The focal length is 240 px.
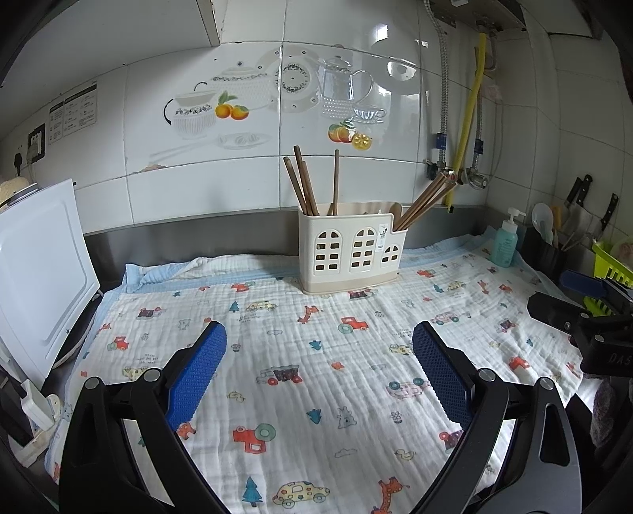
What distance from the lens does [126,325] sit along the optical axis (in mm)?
299

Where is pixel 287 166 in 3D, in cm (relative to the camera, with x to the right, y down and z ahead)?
(-4.1, -11.6, 29.9)

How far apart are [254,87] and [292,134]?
126 millimetres

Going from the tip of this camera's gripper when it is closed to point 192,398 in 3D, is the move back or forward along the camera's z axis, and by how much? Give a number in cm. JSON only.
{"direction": "back", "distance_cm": 6.3}

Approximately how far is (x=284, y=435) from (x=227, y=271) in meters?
0.331

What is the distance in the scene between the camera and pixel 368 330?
34.0cm

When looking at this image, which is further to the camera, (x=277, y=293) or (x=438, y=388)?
(x=277, y=293)

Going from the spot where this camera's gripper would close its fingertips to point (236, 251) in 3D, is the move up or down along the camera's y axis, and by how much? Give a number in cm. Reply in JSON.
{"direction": "up", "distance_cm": 4.4}

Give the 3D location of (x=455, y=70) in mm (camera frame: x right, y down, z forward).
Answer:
(371, -504, 437)

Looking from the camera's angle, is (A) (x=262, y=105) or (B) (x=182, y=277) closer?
(A) (x=262, y=105)

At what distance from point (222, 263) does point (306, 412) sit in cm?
32.3

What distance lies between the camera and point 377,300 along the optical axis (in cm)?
40.1

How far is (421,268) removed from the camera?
511mm

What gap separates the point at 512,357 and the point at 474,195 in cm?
54.0

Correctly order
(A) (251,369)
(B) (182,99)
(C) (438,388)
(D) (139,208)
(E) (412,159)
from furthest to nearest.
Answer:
(E) (412,159) → (D) (139,208) → (B) (182,99) → (A) (251,369) → (C) (438,388)

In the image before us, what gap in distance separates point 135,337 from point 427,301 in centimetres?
49.2

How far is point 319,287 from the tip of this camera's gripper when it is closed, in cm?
28.6

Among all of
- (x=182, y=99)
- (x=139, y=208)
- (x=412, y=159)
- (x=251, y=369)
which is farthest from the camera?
(x=412, y=159)

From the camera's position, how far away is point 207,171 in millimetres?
420

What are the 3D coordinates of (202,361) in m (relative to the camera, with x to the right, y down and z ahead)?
(-0.045, 0.041, 0.080)

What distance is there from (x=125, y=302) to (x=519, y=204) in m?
1.004

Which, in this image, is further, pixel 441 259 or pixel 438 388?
pixel 441 259

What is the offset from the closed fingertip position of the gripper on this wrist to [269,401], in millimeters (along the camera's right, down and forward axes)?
(-55, 126, 101)

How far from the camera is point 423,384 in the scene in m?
0.250

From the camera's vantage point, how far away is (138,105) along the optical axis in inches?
12.13

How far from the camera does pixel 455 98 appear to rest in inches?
18.75

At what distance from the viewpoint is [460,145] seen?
20.03 inches
